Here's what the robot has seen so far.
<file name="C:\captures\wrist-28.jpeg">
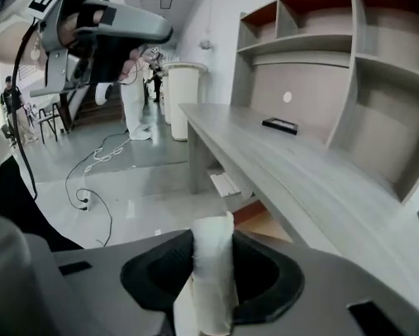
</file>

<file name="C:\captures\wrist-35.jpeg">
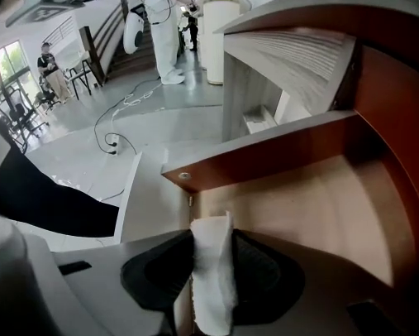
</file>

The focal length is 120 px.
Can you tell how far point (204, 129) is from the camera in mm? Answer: Seen from the camera, point (204, 129) lies at a depth of 904 millimetres.
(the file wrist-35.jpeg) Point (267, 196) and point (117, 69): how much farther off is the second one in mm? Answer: Subtracting the depth of point (267, 196) from that of point (117, 69) gives 1583 millimetres.
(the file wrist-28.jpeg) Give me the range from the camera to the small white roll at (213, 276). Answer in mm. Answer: From the lens, the small white roll at (213, 276) is about 90 millimetres away.
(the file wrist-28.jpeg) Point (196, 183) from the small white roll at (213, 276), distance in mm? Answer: In the real scene, point (196, 183) and the small white roll at (213, 276) are separated by 894 millimetres, point to point.
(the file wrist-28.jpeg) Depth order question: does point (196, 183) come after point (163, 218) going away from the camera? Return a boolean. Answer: True
